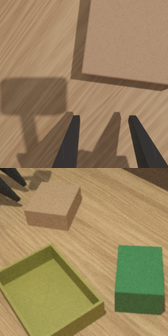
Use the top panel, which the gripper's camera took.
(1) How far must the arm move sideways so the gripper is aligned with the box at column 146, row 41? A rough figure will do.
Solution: 30 mm to the right, more or less.
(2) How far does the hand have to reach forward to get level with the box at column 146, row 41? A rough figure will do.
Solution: Roughly 23 mm.
